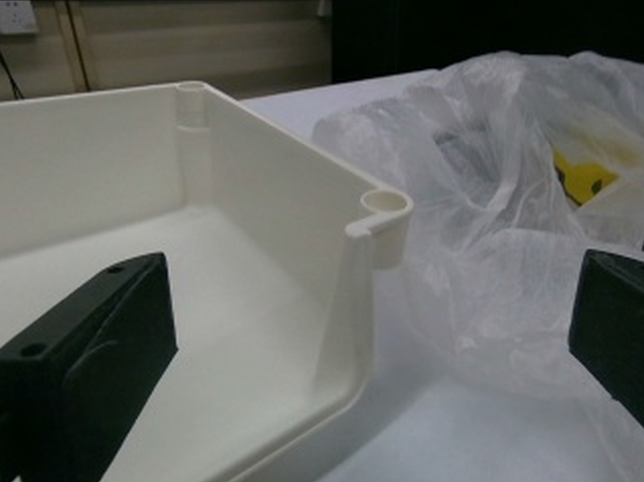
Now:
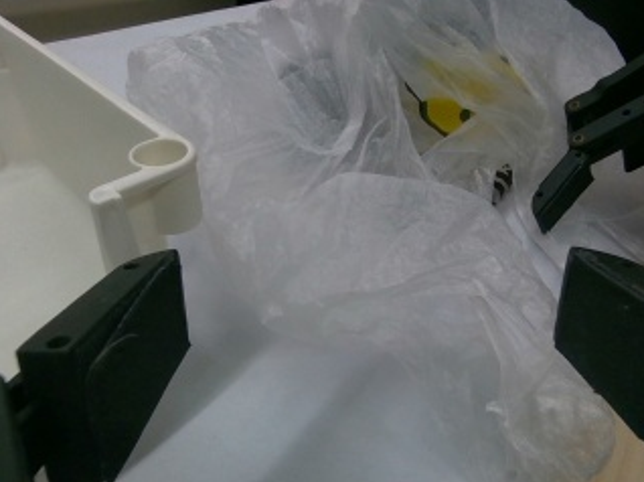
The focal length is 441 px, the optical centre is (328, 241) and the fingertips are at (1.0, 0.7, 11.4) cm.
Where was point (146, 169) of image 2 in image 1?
[380, 213]
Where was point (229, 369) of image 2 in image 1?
[402, 400]
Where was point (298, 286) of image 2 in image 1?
[489, 323]
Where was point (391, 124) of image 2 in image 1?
[547, 186]
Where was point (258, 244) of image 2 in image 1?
[451, 281]
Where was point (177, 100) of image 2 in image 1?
[370, 159]
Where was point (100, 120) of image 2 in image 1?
[308, 173]
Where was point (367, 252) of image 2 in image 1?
[551, 297]
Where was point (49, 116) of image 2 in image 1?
[244, 168]
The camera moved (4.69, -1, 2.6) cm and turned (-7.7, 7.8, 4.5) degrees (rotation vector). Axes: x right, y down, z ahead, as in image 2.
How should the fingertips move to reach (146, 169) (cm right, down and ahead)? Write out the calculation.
Same point in image 1: (380, 213)
Lens distortion: small
Corrected for the turn = (380, 213) rotated by (7.7, -7.8, -4.5) degrees = (315, 151)
Disparity in x = 315 - 146 = 169 px
Pixels from centre = 315 - 328 = -13 px
Depth = (focal length · move right - pixels from centre · move ahead) / disparity = (441 · 4.69 - (-13) · 2.6) / 169 = (2068.29 - (-33.8)) / 169 = 2102.09 / 169 = 12.4 cm
Right of the camera = (x - centre x) · depth / focal length = (146 - 328) · 12.4 / 441 = -5.1 cm
Down from the camera = (y - centre y) · depth / focal length = (169 - 241) · 12.4 / 441 = -2.0 cm
Offset = (right, down, depth) - fingertips = (-5.1, -2.0, 12.4) - (1.0, 0.7, 11.4) = (-6.1, -2.7, 1.0) cm
Between the fingers? no
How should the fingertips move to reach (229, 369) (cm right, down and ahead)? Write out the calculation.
Same point in image 1: (402, 400)
Lens distortion: small
Corrected for the turn = (402, 400) rotated by (7.7, -7.8, -4.5) degrees = (349, 330)
Disparity in x = 349 - 229 = 120 px
Pixels from centre = 349 - 328 = 21 px
Depth = (focal length · move right - pixels from centre · move ahead) / disparity = (441 · 4.69 - 21 · 2.6) / 120 = (2068.29 - 54.6) / 120 = 2013.69 / 120 = 16.8 cm
Right of the camera = (x - centre x) · depth / focal length = (229 - 328) · 16.8 / 441 = -3.8 cm
Down from the camera = (y - centre y) · depth / focal length = (369 - 241) · 16.8 / 441 = 4.9 cm
Offset = (right, down, depth) - fingertips = (-3.8, 4.9, 16.8) - (1.0, 0.7, 11.4) = (-4.8, 4.2, 5.4) cm
Between the fingers? no
